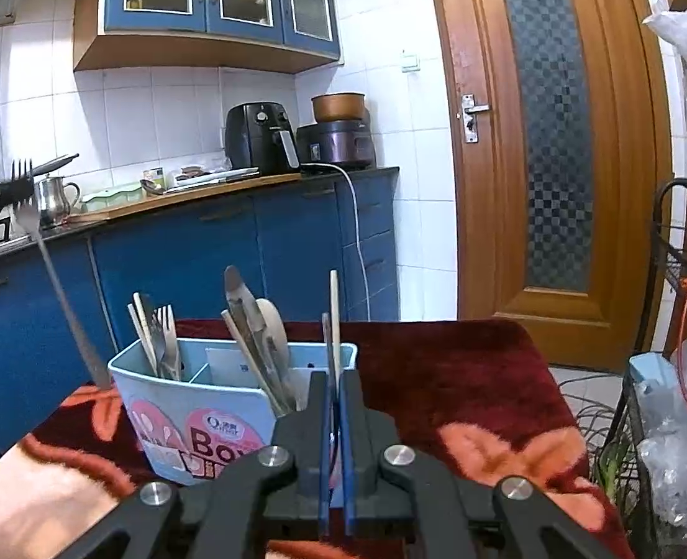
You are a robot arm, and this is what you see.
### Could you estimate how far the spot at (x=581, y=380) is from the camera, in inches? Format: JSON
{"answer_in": 48.2}

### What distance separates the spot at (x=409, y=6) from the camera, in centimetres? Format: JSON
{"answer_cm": 127.2}

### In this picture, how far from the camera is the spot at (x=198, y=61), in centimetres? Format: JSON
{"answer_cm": 122.4}

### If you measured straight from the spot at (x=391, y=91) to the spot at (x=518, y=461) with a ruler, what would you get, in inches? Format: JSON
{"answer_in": 60.1}

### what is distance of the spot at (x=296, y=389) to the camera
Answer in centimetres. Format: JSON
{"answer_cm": 27.8}

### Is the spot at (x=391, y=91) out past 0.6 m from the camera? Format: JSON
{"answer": true}

